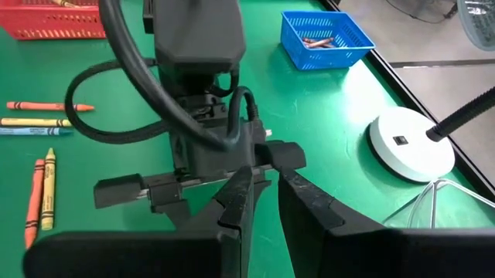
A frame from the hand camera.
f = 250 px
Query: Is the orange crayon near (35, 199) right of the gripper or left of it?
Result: left
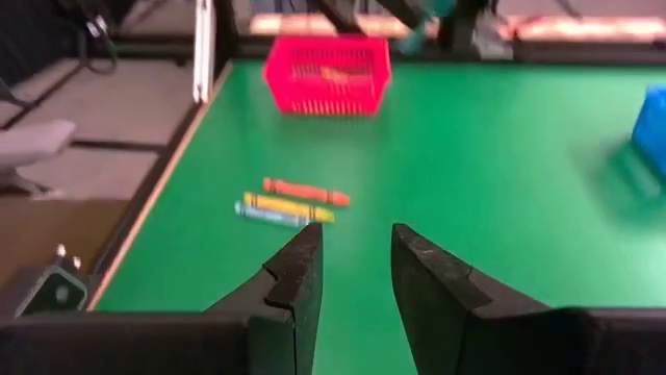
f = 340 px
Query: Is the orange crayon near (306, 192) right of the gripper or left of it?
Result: left
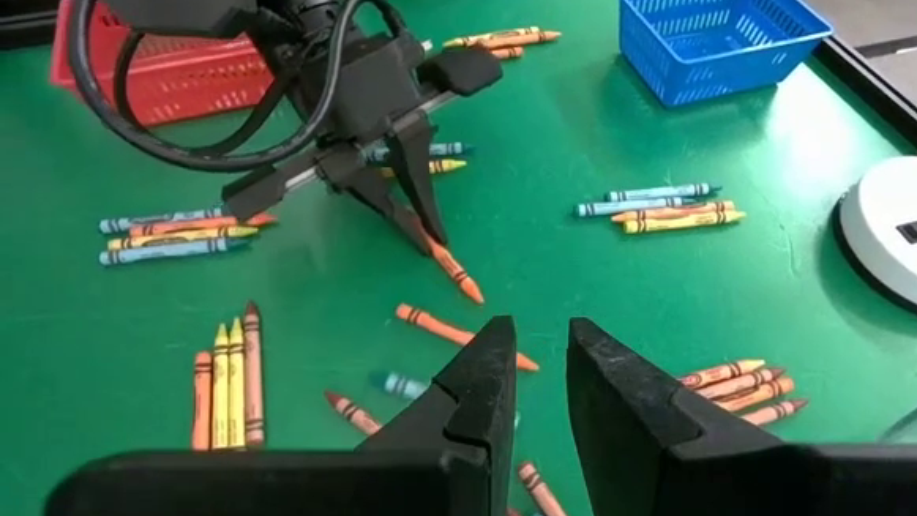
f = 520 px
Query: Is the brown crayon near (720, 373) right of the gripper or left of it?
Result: right
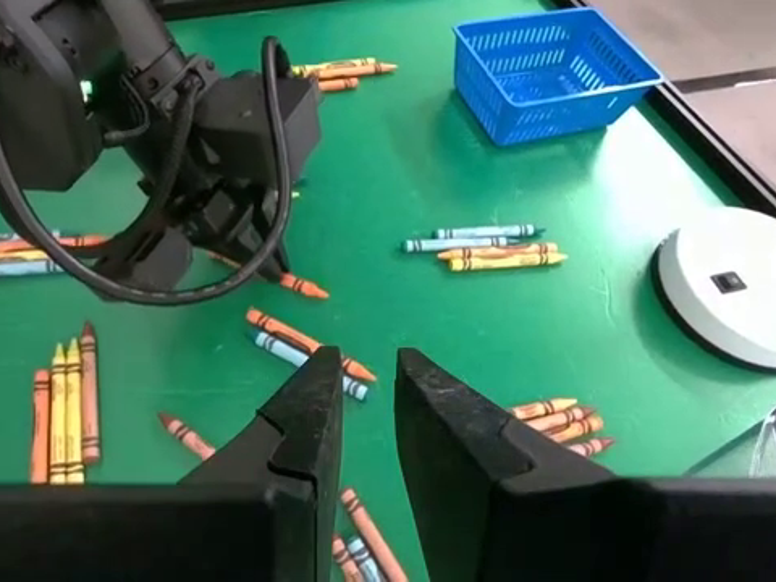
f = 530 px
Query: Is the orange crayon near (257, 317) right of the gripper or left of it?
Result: left
